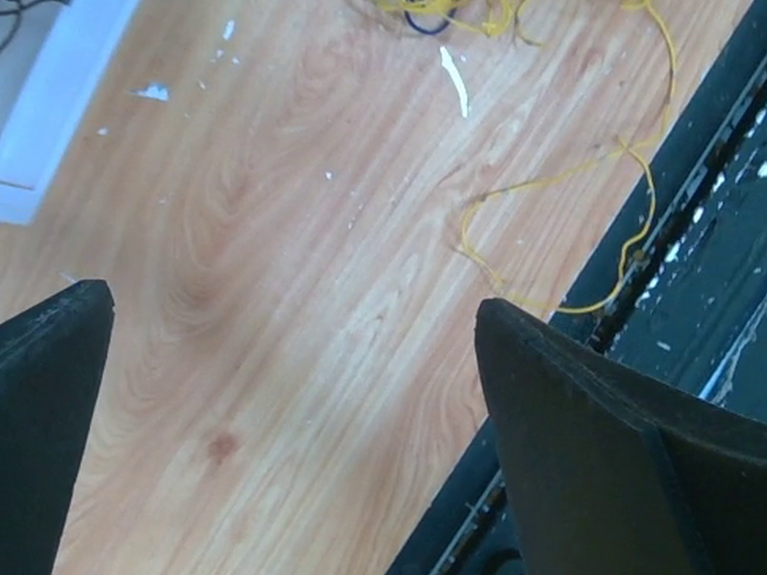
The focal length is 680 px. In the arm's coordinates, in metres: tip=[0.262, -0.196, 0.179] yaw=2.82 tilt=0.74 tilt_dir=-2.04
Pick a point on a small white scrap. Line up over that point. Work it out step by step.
Small white scrap: pixel (447, 57)
Where the gripper would land: (248, 205)
Gap right in the picture ≈ 0.091 m
Gap up in the picture ≈ 0.069 m
Picture right, in the arm's axes = (cos(yaw), sin(yaw)) = (cos(2.82), sin(2.82)) = (-0.949, 0.316)
Picture up, in the arm's axes = (-sin(yaw), cos(yaw)) = (-0.316, -0.949)
Move = gap right · picture right + gap up · picture up = 0.091 · (-0.949, 0.316) + 0.069 · (-0.316, -0.949) = (-0.108, -0.037) m
Target = tip + move = (0.262, -0.196) + (-0.108, -0.037) = (0.154, -0.233) m
Length of the move = √((-0.108)² + (-0.037)²) = 0.114 m
Lined up already (within 0.02 m)? 0.114 ≥ 0.02, so no
